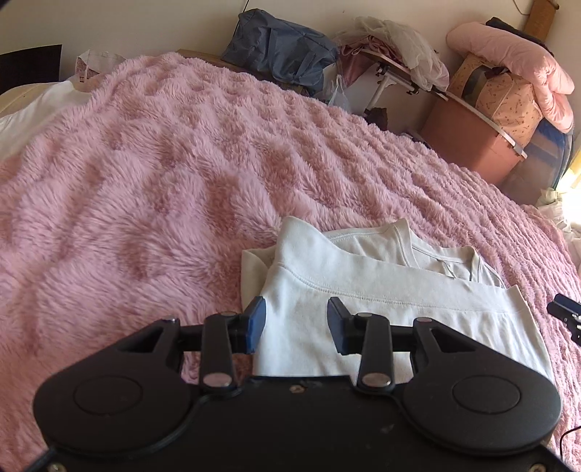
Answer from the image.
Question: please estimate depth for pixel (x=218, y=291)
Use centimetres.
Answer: It's roughly 19 centimetres from the lens.

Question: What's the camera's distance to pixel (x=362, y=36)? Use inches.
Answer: Estimated at 41 inches.

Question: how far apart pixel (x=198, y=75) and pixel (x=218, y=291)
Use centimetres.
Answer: Roughly 48 centimetres in a straight line.

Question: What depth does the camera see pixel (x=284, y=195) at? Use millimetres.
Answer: Looks like 295 millimetres.

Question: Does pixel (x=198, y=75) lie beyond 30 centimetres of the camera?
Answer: yes

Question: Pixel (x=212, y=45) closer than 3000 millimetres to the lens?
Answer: yes

